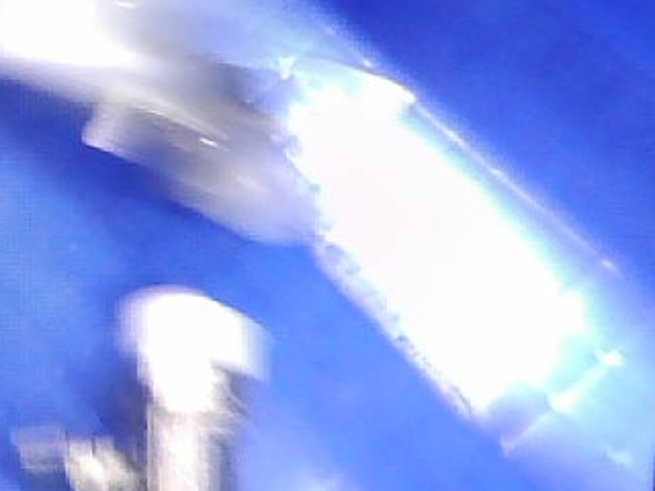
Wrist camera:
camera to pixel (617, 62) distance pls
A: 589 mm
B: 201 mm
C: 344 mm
C
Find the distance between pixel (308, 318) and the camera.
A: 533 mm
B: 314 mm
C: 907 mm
B
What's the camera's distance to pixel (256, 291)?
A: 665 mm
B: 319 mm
B
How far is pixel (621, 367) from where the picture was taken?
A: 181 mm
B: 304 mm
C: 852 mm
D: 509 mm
B
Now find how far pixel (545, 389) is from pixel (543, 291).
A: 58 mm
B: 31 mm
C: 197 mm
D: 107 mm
B
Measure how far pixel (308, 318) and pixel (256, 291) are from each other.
19 mm
